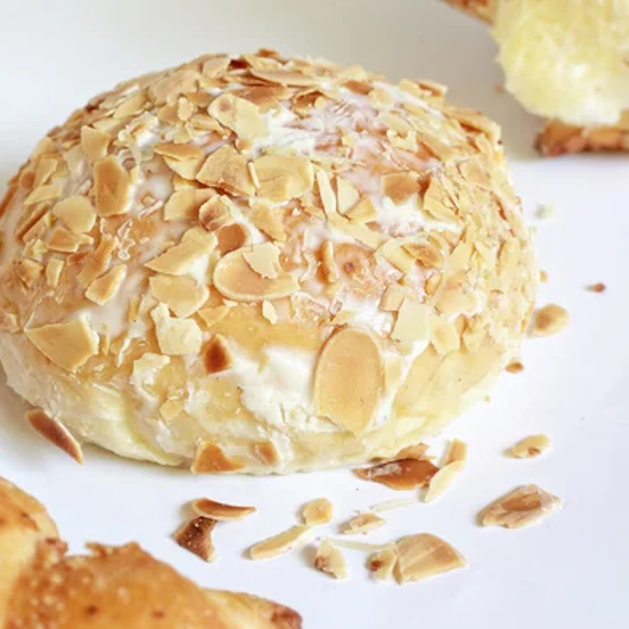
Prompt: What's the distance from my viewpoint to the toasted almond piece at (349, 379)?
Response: 12.0 in

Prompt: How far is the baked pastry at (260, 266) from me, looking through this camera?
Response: 12.0 in

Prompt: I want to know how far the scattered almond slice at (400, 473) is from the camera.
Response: 12.5 in

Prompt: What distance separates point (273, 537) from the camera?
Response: 12.1 in

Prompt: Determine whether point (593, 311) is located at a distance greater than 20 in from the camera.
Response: no

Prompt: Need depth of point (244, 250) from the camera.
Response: 12.1 in

